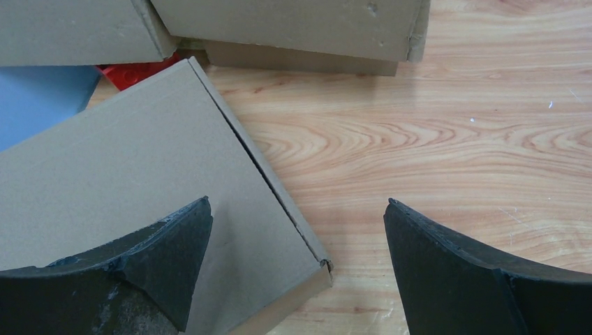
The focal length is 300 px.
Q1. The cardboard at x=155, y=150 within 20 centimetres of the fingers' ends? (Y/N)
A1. Y

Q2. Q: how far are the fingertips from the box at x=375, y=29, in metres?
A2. 0.116

